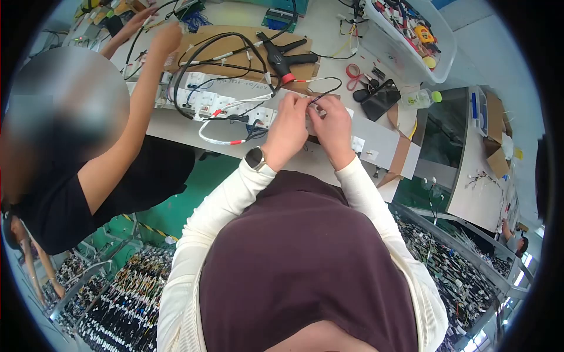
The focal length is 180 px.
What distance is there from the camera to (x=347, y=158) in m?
0.325

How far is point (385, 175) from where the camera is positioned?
1.529 feet

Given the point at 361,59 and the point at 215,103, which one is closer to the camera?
the point at 215,103

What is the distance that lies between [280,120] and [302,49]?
30.8 centimetres

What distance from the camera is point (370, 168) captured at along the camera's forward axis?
0.487 m

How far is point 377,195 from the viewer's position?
1.134 feet

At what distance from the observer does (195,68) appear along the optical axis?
1.296ft

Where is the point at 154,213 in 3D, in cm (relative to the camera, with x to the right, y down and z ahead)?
(-119.0, 32.7, 147.2)

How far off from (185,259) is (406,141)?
618 millimetres

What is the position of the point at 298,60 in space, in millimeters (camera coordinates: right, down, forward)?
(66, -340, 425)

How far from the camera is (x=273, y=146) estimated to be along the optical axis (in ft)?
1.000

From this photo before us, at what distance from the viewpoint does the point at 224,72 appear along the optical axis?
1.431ft

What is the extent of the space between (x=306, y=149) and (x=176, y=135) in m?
0.404

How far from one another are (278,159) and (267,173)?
0.031m

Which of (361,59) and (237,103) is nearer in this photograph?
(237,103)

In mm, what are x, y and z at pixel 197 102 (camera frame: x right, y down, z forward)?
(-181, -184, 369)

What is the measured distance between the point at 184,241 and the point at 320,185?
34.5 centimetres

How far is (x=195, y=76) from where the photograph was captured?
344mm

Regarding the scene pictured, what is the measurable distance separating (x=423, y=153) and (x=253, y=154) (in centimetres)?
187.9

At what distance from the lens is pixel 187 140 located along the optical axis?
0.503 m
